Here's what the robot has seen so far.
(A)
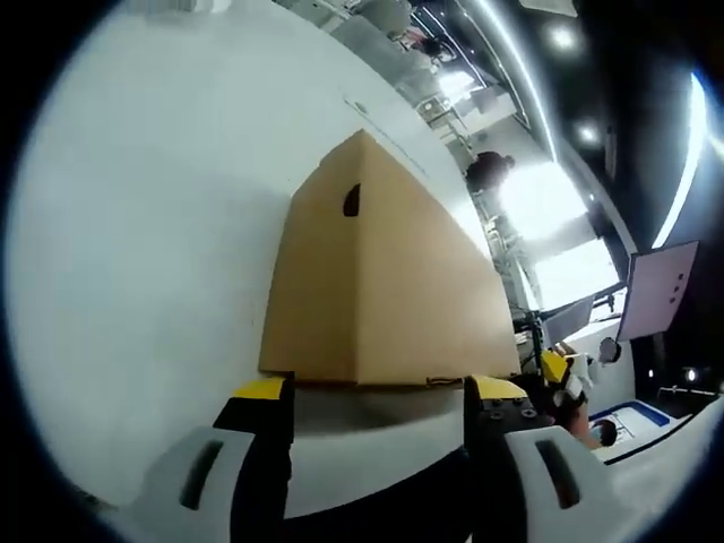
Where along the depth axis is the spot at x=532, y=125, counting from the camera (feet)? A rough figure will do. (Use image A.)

13 feet

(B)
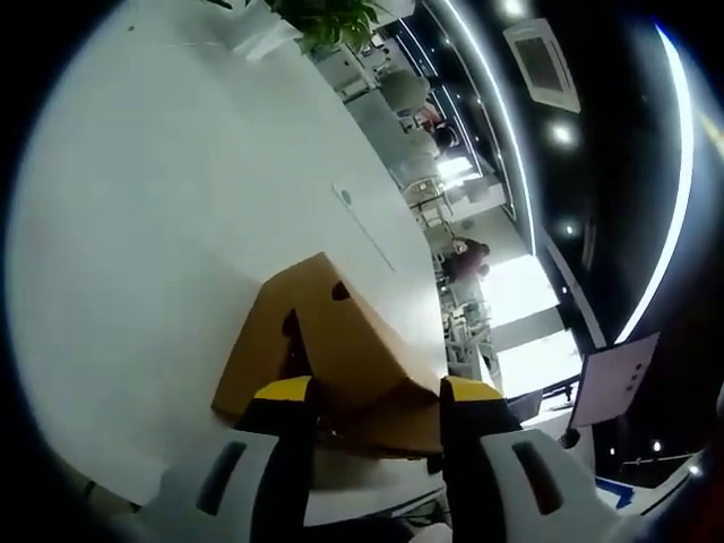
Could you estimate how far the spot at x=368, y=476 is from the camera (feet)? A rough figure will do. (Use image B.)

1 foot

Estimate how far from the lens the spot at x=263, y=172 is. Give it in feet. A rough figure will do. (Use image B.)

1 foot

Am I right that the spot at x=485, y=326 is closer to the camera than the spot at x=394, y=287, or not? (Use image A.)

No

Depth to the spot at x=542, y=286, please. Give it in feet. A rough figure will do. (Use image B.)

14 feet

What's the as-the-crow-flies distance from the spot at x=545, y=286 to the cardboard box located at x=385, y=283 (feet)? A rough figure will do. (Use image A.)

16 feet

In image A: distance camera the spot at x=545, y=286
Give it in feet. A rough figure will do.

12 feet

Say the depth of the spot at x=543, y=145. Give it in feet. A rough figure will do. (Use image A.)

13 feet

